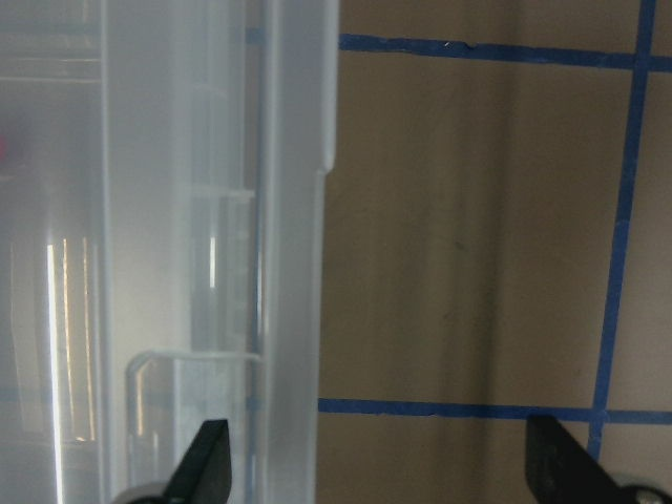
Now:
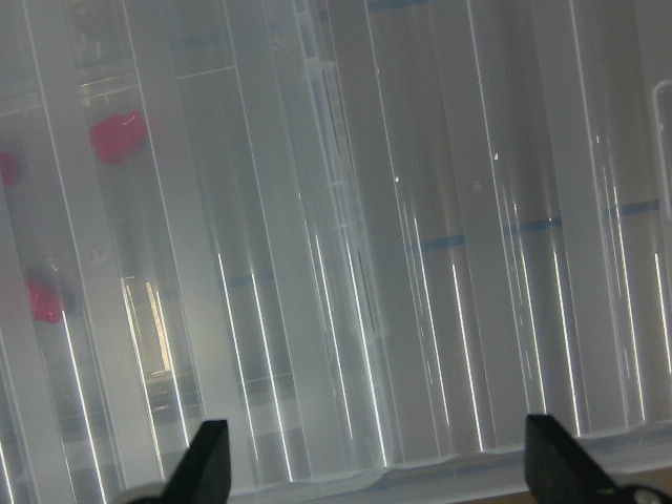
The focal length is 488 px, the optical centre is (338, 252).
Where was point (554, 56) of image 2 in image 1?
out of view
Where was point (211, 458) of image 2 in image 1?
on the gripper
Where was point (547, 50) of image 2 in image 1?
out of view
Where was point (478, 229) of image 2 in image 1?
out of view
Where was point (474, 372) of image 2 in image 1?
out of view
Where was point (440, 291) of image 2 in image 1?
out of view
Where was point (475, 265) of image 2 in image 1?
out of view
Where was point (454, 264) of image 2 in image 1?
out of view
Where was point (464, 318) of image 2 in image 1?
out of view
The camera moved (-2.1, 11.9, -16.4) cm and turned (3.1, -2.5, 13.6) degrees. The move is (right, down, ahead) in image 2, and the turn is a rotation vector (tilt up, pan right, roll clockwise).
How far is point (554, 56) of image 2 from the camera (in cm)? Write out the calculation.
Same point in image 1: out of view, so can't triangulate
Depth ≈ 30.6 cm
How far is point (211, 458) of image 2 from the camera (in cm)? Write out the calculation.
Same point in image 1: it moves with the camera, so can't triangulate
Depth ≈ 12.6 cm
